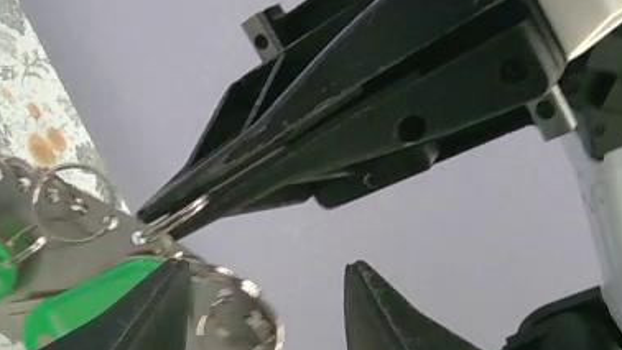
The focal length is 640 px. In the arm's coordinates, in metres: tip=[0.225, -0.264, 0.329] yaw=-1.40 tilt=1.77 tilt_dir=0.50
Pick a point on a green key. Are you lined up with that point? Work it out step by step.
Green key: pixel (68, 311)
Going straight down, the gripper lands: below the picture
Offset right in the picture: about -0.003 m
Offset up in the picture: about 0.026 m
Picture right, in the arm's axes = (cos(yaw), sin(yaw)) = (cos(-1.40), sin(-1.40)) = (0.170, -0.985)
Picture up, in the arm's axes = (-sin(yaw), cos(yaw)) = (0.985, 0.170)
Move = offset right * picture right + offset up * picture up = -0.003 * (0.170, -0.985) + 0.026 * (0.985, 0.170) = (0.025, 0.007) m
Target = tip + move = (0.225, -0.264) + (0.025, 0.007) = (0.250, -0.257) m
Length of the move = sqrt(0.025^2 + 0.007^2) = 0.026 m
Lined up (within 0.02 m)? 0.026 >= 0.02, so no
